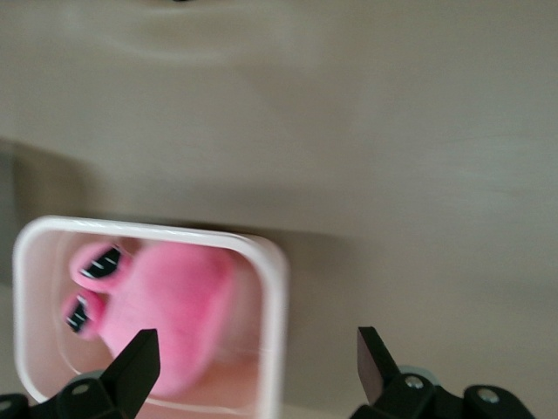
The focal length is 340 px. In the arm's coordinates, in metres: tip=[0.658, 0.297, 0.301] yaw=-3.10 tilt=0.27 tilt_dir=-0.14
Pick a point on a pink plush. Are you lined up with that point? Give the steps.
Pink plush: at (188, 305)
Where the gripper would land: (329, 241)
Error right in the picture ≈ -0.148 m
Error up in the picture ≈ -0.063 m
Picture right, in the arm's axes = (cos(yaw), sin(yaw)) = (cos(-3.10), sin(-3.10)) = (-0.999, -0.042)
Picture up, in the arm's axes = (-sin(yaw), cos(yaw)) = (0.042, -0.999)
Move = error right × picture right + error up × picture up = -0.148 × (-0.999, -0.042) + (-0.063) × (0.042, -0.999) = (0.145, 0.069) m
Goal = tip + move = (0.658, 0.297) + (0.145, 0.069) = (0.803, 0.366) m
Length of the move = √(0.145² + 0.069²) = 0.161 m
Lined up (within 0.02 m)? 0.161 ≥ 0.02, so no
